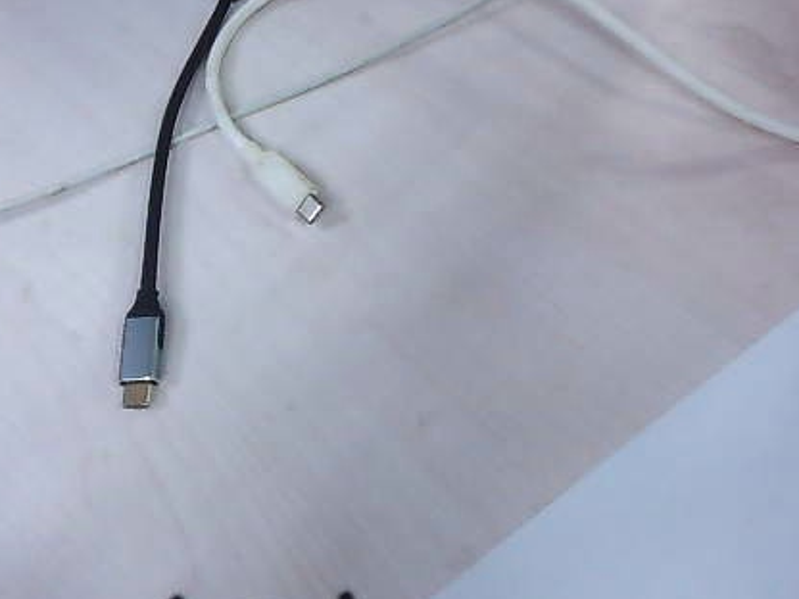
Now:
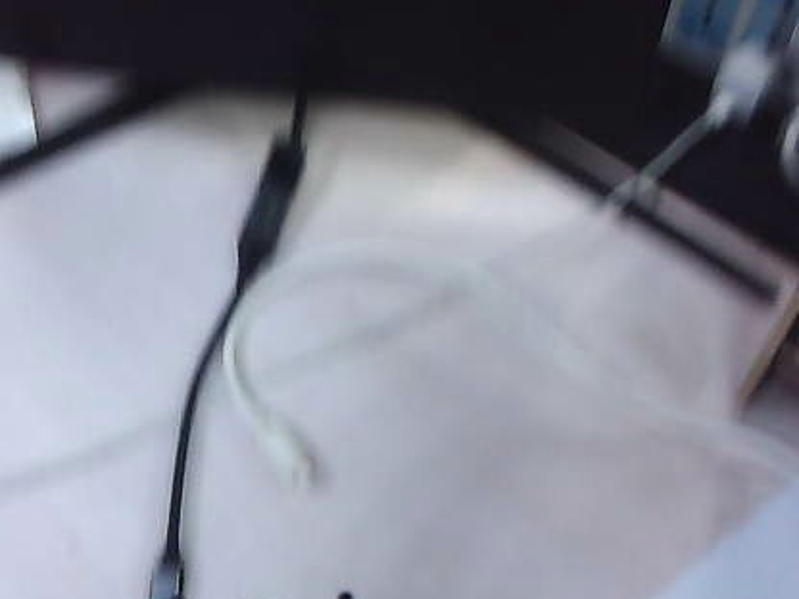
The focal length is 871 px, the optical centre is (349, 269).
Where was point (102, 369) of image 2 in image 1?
[57, 101]
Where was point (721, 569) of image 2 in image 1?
out of view
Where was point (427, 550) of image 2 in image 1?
[470, 292]
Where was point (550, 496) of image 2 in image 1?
[625, 226]
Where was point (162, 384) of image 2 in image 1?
[132, 116]
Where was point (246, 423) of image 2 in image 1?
[239, 156]
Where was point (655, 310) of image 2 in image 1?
[755, 10]
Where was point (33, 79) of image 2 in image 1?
out of view
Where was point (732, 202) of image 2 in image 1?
out of view
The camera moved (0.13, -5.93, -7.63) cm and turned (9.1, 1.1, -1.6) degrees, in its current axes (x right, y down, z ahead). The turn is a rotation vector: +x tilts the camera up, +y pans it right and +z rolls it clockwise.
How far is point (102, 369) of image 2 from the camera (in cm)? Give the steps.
Same point in image 1: (57, 101)
Lens distortion: small
Corrected for the turn = (57, 101) rotated by (-9.1, -1.1, 1.6) degrees = (47, 233)
Disparity in y = 233 - 369 = -136 px
Pixels from centre = 233 - 269 = -36 px
Depth = (focal length · move down - pixels from centre · move ahead) / disparity = (871 · (-5.93) - (-36) · (-7.63)) / (-136) = (-5165.03 - 274.68) / (-136) = -5439.71 / (-136) = 40.0 cm
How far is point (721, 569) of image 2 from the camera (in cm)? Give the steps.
Same point in image 1: out of view, so can't triangulate
Depth by eye ≈ 33.8 cm
